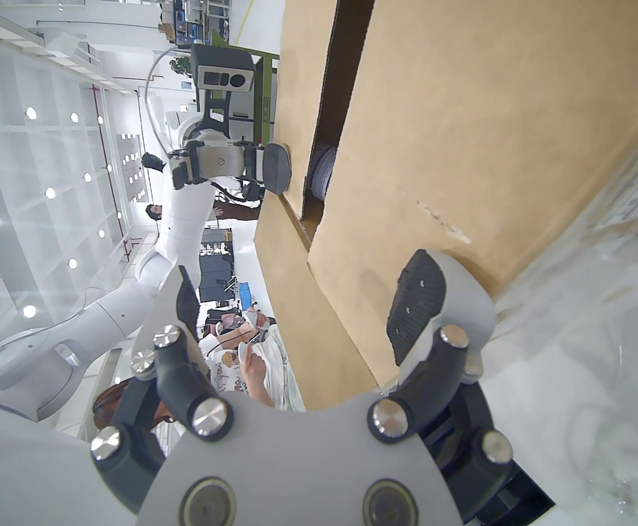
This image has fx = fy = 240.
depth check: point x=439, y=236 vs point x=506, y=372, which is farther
point x=506, y=372
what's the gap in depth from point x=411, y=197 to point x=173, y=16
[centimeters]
around 396.9 cm
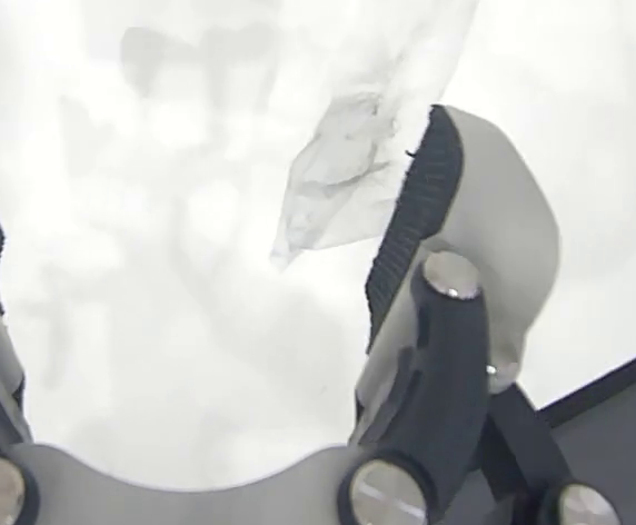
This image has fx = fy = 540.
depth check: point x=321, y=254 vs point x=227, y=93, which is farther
point x=321, y=254
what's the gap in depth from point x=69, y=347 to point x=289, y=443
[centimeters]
around 4.6 cm
